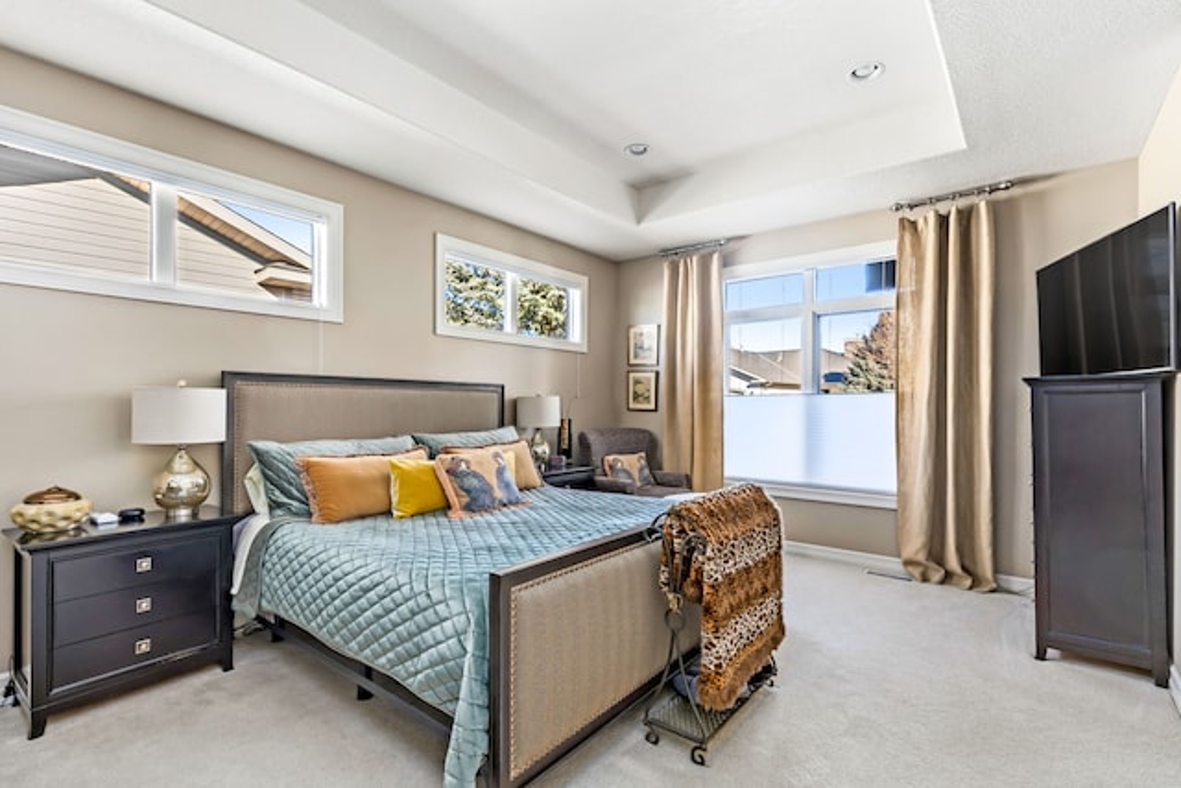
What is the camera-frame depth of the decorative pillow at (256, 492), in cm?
298.8
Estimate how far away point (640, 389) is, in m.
5.602
